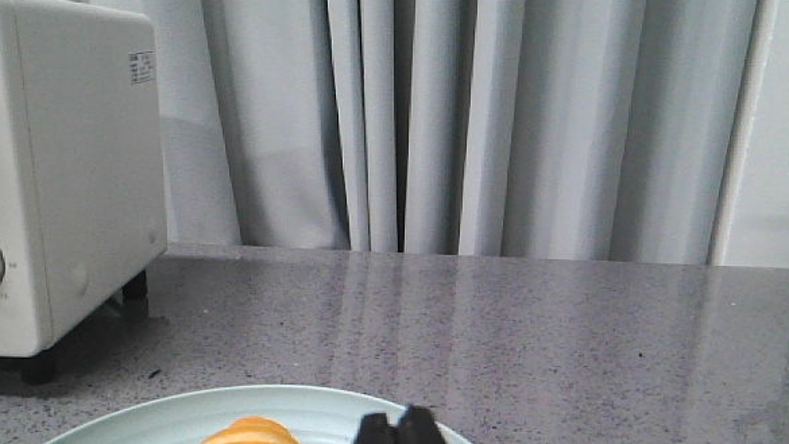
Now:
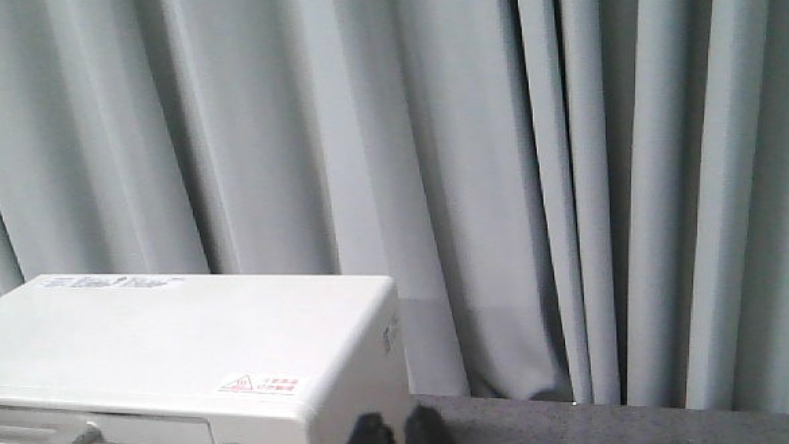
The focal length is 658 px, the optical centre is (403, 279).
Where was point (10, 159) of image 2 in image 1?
out of view
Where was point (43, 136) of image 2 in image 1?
out of view
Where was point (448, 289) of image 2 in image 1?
[224, 127]
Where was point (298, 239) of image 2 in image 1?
hidden
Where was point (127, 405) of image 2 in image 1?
out of view
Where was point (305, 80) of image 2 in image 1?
out of view
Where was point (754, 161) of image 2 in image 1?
[526, 12]
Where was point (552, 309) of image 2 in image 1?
[334, 156]
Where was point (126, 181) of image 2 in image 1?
out of view
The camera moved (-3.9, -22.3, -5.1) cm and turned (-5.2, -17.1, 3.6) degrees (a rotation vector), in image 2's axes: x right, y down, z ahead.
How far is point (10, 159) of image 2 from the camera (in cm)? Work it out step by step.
Match in image 1: out of view, so can't triangulate
Depth by eye ~ 76.7 cm
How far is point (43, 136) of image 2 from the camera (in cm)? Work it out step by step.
Match in image 1: out of view, so can't triangulate
Depth by eye ~ 76.0 cm
